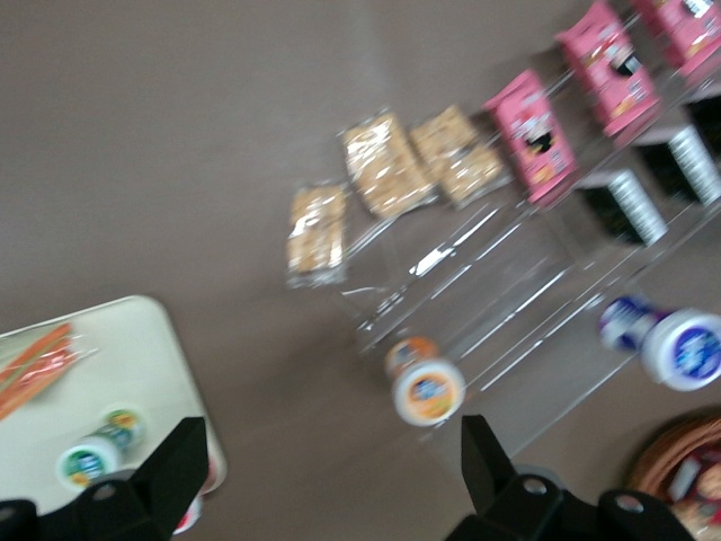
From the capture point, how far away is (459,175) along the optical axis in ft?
1.527

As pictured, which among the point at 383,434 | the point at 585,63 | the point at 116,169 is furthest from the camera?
the point at 383,434

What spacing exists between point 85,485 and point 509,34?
686 mm

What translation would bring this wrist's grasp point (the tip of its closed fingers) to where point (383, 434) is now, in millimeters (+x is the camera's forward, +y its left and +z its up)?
(409, -33, -159)

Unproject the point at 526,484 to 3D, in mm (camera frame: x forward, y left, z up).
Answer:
(96, -36, -47)

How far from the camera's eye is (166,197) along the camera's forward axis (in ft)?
1.625

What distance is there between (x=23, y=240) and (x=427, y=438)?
54.3cm

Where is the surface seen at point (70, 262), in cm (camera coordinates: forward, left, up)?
(49.9, 34.2, 1.1)

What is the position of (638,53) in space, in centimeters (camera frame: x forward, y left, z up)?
(50.0, -31.7, 25.3)

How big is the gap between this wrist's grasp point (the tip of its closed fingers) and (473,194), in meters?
0.365

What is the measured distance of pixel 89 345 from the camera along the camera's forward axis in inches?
20.25

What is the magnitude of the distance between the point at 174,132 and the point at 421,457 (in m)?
0.504

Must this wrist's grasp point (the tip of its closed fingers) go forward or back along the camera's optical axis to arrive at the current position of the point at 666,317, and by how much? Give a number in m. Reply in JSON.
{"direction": "forward", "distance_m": 0.177}

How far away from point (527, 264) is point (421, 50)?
283 millimetres

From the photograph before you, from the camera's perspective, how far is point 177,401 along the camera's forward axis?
533 mm

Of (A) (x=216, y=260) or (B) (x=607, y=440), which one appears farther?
(B) (x=607, y=440)

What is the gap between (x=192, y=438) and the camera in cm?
12.7

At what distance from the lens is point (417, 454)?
57.2 cm

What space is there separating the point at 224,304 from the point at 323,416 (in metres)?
0.189

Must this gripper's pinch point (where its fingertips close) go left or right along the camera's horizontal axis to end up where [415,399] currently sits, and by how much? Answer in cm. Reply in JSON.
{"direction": "right", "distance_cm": 5.2}

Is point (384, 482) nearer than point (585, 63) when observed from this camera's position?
No

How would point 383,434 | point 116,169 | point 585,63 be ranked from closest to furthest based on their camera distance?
point 585,63 → point 116,169 → point 383,434

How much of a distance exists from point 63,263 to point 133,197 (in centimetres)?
11.3

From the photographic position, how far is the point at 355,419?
0.557 meters

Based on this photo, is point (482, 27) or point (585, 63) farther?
point (482, 27)

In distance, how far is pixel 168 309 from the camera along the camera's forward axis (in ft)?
1.695

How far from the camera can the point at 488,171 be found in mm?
461
